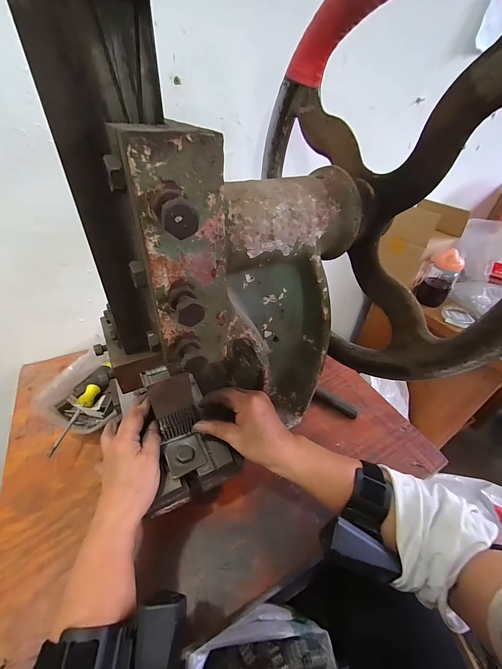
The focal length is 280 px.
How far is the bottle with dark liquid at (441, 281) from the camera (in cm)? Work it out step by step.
Edge pixels: (454, 248), (421, 305)
True size ~ 17.6 cm
Size in pixels = sqrt((454 - 421)**2 + (305 - 248)**2) = 66 px
Distance from the camera = focal length * true size / size in pixels = 280 * 17.6 / 66 = 74.7 cm
